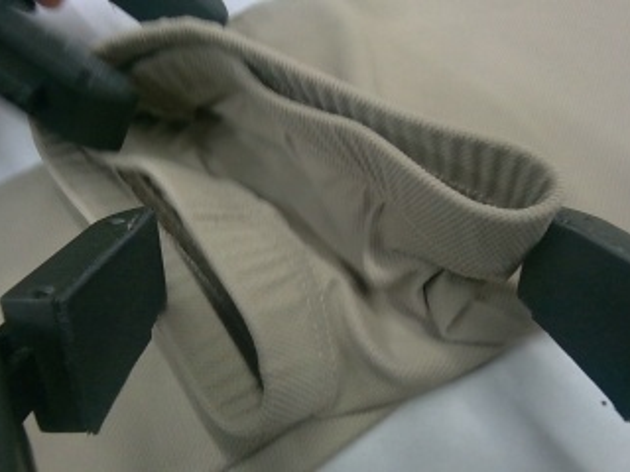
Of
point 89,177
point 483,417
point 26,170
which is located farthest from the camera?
point 26,170

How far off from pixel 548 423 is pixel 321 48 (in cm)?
14.2

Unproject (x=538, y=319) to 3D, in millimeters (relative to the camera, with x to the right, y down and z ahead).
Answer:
(45, 17, 86)

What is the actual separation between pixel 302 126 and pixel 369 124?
0.055 feet

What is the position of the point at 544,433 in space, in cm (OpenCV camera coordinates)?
(4.9, 4.2, 9.1)

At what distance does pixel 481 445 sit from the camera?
0.287 ft

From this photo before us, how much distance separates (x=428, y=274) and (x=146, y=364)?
72 mm

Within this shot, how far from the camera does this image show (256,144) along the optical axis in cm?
12.5

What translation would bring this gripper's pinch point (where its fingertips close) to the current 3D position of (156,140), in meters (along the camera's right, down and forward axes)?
(-0.061, -0.038, 0.030)

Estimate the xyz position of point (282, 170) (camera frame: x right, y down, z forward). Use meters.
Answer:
(-0.009, -0.018, 0.118)

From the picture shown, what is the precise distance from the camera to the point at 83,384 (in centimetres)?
6.4

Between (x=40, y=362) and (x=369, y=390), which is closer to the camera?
(x=40, y=362)

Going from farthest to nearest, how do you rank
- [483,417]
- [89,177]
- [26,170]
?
[26,170], [89,177], [483,417]

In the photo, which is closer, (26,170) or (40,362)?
(40,362)

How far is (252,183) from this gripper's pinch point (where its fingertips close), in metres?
0.037

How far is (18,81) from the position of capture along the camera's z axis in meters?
0.097

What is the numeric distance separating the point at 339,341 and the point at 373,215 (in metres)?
0.031

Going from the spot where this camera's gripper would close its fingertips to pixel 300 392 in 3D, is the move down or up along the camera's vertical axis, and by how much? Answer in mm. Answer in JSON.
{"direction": "down", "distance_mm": 27}

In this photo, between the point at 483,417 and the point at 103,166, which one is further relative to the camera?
the point at 103,166

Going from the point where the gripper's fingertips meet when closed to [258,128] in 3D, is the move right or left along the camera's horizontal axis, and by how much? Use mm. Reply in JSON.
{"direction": "left", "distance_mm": 24}

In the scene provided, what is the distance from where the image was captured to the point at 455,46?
16.4 centimetres

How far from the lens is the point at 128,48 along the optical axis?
0.394 ft

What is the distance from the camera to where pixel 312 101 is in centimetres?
10.4

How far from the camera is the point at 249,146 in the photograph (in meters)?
0.128

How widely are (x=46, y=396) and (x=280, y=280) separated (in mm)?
52

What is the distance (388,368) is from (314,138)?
0.185ft

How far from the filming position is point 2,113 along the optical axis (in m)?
0.187
